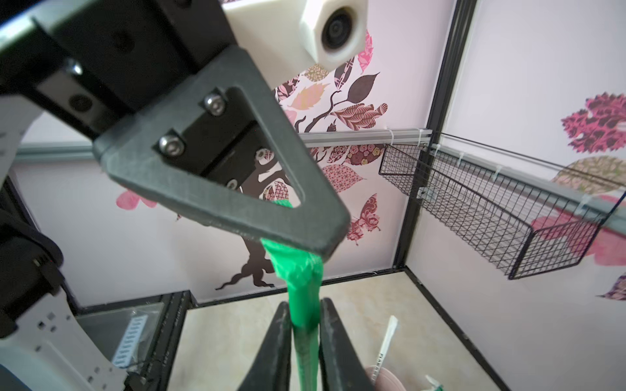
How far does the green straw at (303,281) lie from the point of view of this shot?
Looks like 2.7 inches.
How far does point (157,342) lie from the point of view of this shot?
Looks like 21.1 inches.
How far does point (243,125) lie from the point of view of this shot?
Looks like 3.9 inches.
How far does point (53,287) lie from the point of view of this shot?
Looks like 9.8 inches.
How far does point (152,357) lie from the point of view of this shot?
Looks like 19.8 inches.
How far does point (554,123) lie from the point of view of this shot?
Looks like 15.7 inches.
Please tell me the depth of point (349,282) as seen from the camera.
The camera is 28.4 inches from point (349,282).
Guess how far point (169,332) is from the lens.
It's about 21.9 inches away.
